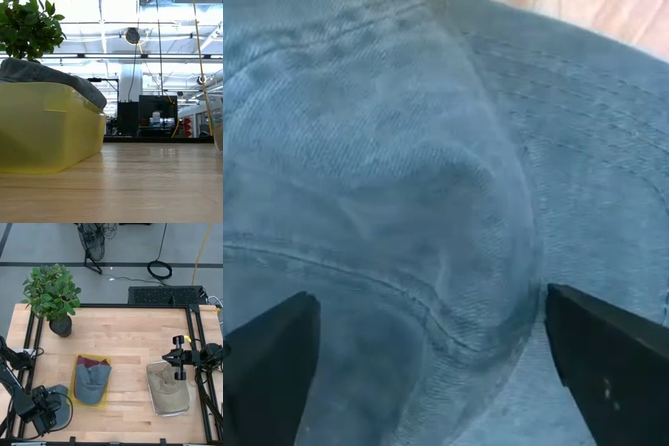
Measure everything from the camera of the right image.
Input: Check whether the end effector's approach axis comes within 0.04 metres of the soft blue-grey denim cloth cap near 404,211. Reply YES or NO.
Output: YES.
